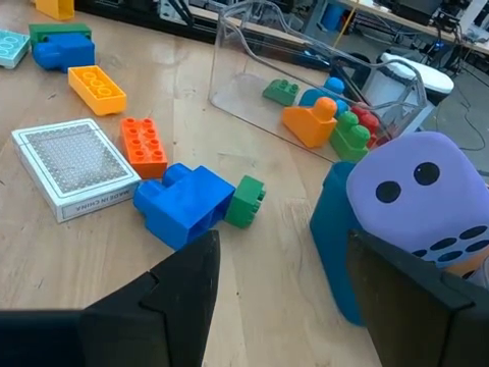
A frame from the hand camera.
Which side edge of the image does the purple die @ 424,205 fail to be nearer to than the blue brick @ 181,204, right or left?
Answer: Left.
If you trim the photo inward from its left edge, which gets cut off first, the purple die @ 424,205 or the small green brick @ 250,193?
Answer: The small green brick.
Would a gripper nudging the blue box @ 2,51 straight to the image's vertical midline push it right or left?
Answer: Right.
